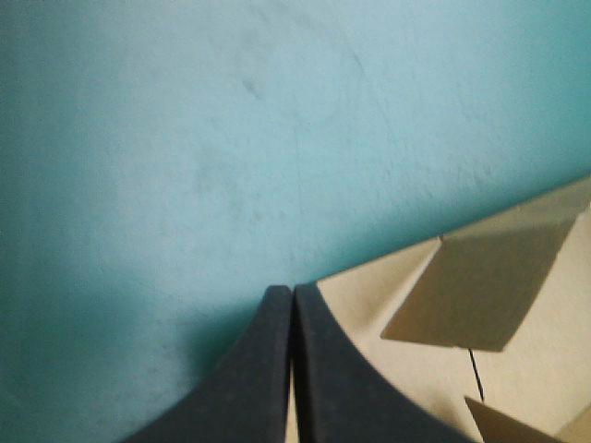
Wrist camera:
Q: Is the camera more than 30 in away from the spot at pixel (556, 177)? Answer yes or no.
A: no
Q: distance camera the spot at pixel (503, 74)
Measure in inches. Number only.
A: 15.9
Q: What's the camera depth reading for the spot at pixel (238, 327)? Measure in inches. Number only.
A: 10.5
Q: Is it the case that the spot at pixel (427, 107) lies farther from the camera than the spot at pixel (129, 346)? Answer yes or no.
A: yes
Q: What's the depth of the spot at pixel (165, 425) in this frame? Measure in inches. Number only.
A: 2.4
Q: What's the distance from my viewpoint to the spot at pixel (514, 365)? Measure in inches. Number only.
A: 14.0
